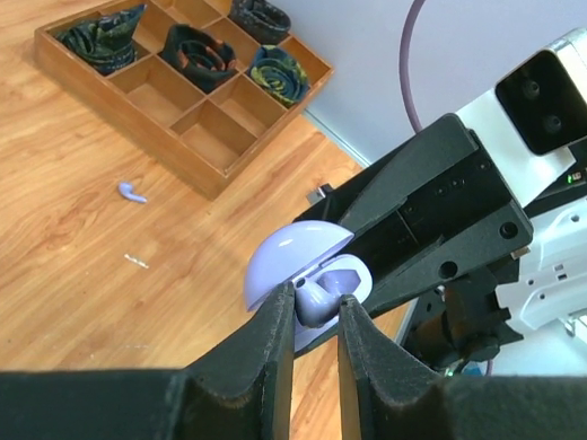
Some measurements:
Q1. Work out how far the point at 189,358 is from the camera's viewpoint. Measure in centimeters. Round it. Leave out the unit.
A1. 43

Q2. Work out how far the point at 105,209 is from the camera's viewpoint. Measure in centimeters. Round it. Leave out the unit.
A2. 48

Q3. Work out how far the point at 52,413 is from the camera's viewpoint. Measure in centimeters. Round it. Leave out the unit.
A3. 3

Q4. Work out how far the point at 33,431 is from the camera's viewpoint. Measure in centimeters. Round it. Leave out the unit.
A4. 3

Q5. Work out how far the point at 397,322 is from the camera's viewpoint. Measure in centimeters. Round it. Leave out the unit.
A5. 58

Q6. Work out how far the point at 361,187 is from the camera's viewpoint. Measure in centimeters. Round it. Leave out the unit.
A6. 22

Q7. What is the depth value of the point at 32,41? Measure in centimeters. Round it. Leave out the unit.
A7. 55

